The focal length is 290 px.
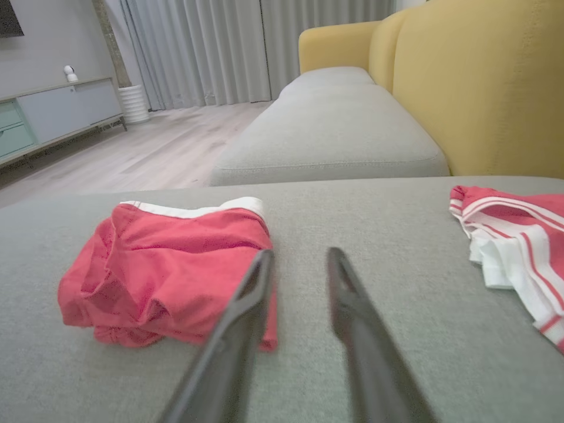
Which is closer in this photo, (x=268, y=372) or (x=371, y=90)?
(x=268, y=372)

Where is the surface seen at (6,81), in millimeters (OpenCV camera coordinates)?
(-2025, -953, 2199)

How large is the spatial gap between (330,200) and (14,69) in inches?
118.13

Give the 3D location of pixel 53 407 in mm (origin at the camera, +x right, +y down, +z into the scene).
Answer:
(-154, 131, 184)

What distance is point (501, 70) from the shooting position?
47.6cm

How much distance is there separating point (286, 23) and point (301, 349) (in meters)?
3.862

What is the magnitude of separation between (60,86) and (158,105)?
1693 mm

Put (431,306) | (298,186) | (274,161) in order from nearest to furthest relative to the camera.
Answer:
(431,306), (298,186), (274,161)

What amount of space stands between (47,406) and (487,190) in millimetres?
414

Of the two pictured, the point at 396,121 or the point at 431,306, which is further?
the point at 396,121

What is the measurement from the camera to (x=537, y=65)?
1.419 feet

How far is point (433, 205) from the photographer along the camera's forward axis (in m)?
0.339

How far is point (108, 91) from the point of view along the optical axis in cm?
288.5

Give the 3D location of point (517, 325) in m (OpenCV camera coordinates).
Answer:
(0.166, 0.080, 0.186)

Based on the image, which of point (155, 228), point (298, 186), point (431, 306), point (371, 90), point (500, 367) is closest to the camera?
point (500, 367)

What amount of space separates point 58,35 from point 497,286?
11.891 feet

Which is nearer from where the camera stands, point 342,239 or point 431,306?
point 431,306

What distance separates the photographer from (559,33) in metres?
0.407

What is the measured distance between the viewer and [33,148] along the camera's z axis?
6.904ft

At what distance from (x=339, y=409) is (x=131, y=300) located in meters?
0.150

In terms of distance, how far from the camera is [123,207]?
0.950 ft

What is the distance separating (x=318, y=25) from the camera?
333.8 cm

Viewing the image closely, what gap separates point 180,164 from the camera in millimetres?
1890
